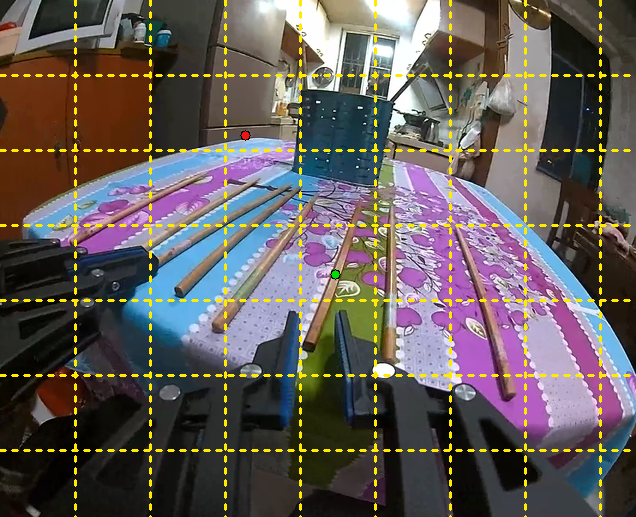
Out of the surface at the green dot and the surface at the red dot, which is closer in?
Pretty sure it's the surface at the green dot.
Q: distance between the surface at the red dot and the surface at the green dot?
Close to 46.3 inches.
